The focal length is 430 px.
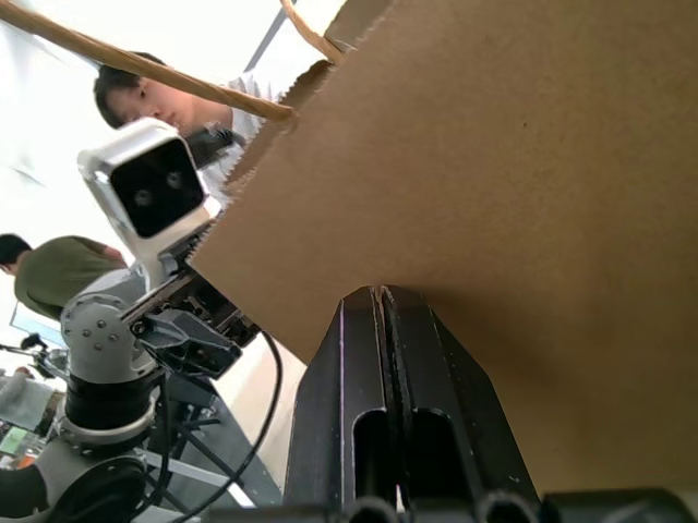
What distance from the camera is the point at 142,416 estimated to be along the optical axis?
0.29 meters

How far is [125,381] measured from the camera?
0.888 ft

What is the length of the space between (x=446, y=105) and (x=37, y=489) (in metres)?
0.34

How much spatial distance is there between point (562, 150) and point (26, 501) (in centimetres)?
35.6

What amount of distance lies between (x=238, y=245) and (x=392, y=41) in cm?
6.5

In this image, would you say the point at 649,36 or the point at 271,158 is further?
the point at 271,158

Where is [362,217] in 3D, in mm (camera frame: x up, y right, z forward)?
(10, 4, 97)

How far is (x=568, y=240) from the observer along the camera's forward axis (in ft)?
0.27

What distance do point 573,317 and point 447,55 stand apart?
0.06m

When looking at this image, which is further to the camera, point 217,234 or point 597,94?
point 217,234

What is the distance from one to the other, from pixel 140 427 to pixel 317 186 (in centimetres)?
27.2

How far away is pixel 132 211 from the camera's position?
0.18 m

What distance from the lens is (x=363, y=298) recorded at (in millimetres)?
86

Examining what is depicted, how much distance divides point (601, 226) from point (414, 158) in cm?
3.7

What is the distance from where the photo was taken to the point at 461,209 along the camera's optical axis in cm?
8.8

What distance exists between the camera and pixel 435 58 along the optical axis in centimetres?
8.3

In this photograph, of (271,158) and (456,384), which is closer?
(456,384)

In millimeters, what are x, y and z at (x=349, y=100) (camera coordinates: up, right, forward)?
(33, 1, 87)

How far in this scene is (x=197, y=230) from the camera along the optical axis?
200 mm

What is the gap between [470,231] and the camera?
0.09 m

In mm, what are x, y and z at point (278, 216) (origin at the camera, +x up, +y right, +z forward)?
(11, -16, 108)
